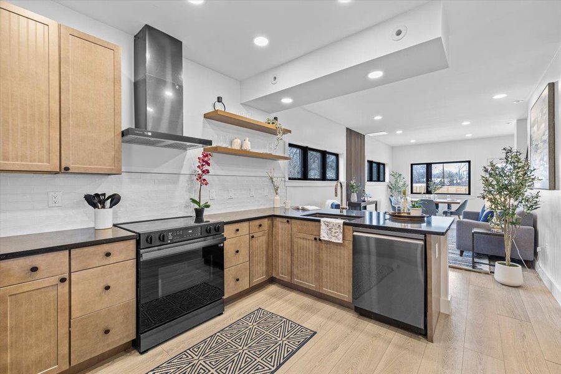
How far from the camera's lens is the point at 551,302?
2705mm

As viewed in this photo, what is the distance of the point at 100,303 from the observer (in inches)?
69.6

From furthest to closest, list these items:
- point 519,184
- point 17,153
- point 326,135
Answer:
1. point 326,135
2. point 519,184
3. point 17,153

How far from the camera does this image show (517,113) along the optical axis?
213 inches

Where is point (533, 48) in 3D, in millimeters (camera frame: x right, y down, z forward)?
(2898, -1586, 2900)

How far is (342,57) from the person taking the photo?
2.60 meters

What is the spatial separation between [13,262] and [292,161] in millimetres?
3897

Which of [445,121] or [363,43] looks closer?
[363,43]

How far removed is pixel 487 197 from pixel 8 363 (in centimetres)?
471

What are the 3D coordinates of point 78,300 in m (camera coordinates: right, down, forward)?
(-1.33, 0.75, 1.67)

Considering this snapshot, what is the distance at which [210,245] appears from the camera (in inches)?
94.3

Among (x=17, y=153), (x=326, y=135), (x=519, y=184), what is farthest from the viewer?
(x=326, y=135)

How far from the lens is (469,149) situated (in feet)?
28.1

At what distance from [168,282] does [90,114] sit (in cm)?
148

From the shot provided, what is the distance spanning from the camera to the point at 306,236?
2.84 meters

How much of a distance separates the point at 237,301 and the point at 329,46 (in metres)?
2.93

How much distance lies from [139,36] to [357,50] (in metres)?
2.14

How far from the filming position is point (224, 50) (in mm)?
2848

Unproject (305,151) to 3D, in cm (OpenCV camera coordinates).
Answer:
(51, -72, 509)

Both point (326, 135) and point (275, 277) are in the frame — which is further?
point (326, 135)

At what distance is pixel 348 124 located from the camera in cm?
622

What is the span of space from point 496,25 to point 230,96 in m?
3.01

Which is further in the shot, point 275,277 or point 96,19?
point 275,277
